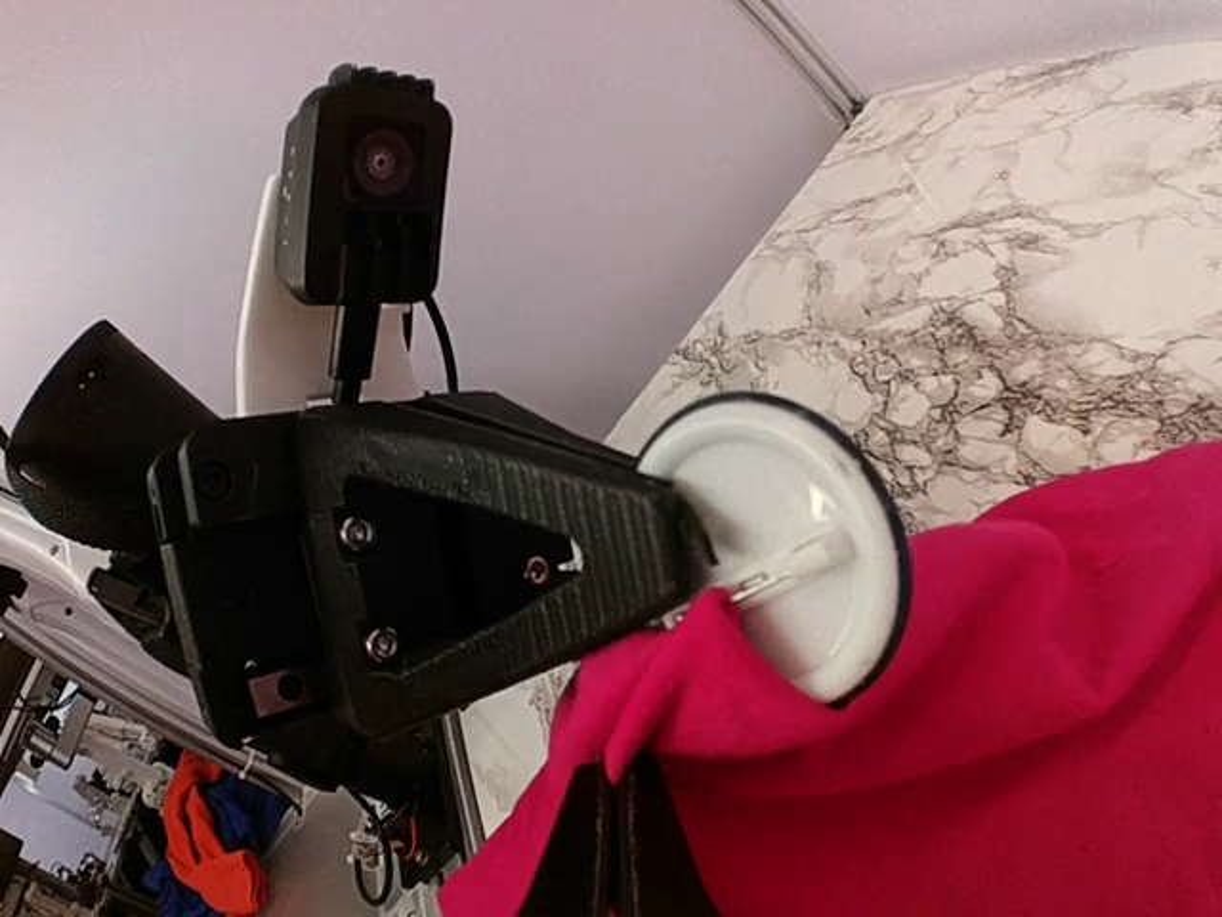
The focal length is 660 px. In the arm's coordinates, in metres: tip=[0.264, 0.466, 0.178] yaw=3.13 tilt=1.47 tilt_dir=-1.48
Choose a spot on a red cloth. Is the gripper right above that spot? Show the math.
Red cloth: pixel (1028, 765)
Spot straight below the gripper: (967, 900)
Gap right in the picture ≈ 0.043 m
Gap up in the picture ≈ 0.019 m
Picture right, in the arm's axes = (cos(yaw), sin(yaw)) = (cos(3.13), sin(3.13)) = (-1.000, 0.012)
Picture up, in the arm's axes = (-sin(yaw), cos(yaw)) = (-0.012, -1.000)
Move = gap right · picture right + gap up · picture up = 0.043 · (-1.000, 0.012) + 0.019 · (-0.012, -1.000) = (-0.043, -0.018) m
Goal = tip + move = (0.264, 0.466) + (-0.043, -0.018) = (0.221, 0.448) m
Distance to move = √((-0.043)² + (-0.018)²) = 0.047 m
Lined up (within 0.02 m)? 0.047 ≥ 0.02, so no
